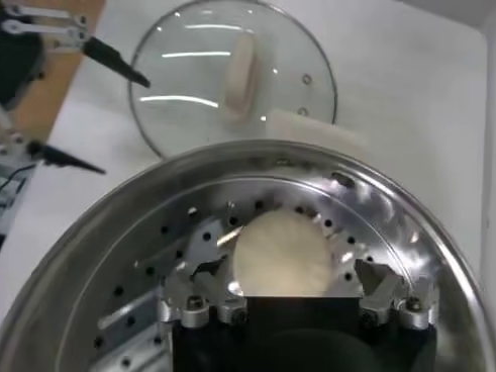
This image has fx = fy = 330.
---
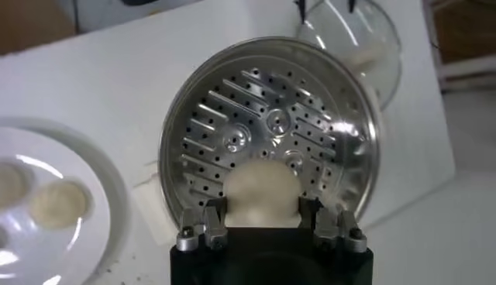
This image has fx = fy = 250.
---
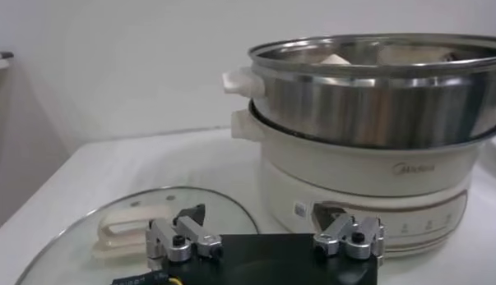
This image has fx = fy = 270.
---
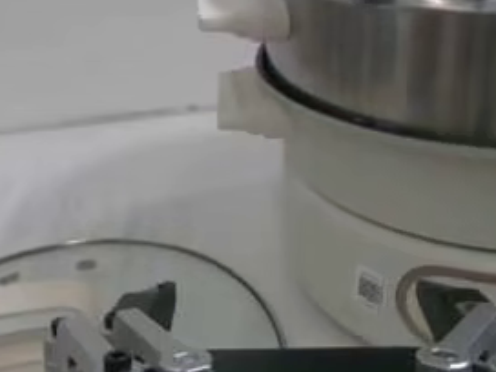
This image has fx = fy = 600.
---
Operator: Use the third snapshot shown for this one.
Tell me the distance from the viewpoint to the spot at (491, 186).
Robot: approximately 0.418 meters
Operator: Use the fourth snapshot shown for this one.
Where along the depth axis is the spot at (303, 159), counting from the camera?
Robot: approximately 0.334 meters
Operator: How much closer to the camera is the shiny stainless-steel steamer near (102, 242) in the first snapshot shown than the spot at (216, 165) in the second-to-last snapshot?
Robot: 0.291 meters
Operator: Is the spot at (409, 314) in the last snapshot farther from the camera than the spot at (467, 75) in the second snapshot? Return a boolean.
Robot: false
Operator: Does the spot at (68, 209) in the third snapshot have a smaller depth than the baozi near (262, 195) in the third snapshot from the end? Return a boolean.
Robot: false
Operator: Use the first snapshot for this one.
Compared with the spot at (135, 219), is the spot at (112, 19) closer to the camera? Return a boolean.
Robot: false
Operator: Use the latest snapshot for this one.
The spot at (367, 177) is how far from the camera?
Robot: approximately 0.292 meters
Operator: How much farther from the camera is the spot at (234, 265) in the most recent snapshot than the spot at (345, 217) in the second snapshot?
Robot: 0.264 meters
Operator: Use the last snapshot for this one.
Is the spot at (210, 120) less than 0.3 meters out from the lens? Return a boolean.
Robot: false
